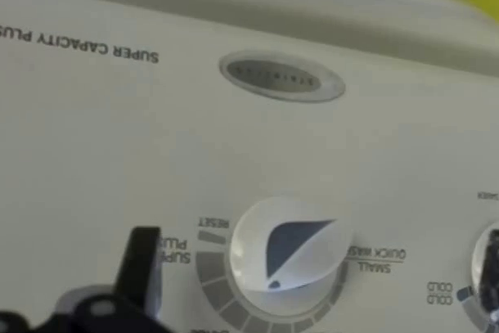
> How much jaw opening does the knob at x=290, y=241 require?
3.9 cm
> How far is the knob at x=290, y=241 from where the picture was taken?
18.5 cm
